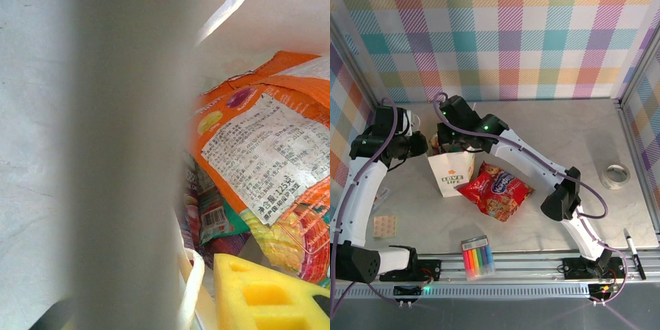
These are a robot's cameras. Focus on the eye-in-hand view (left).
| side shift to align with the teal packet located at (x=215, y=218) (millimetres) | 22 to the right |
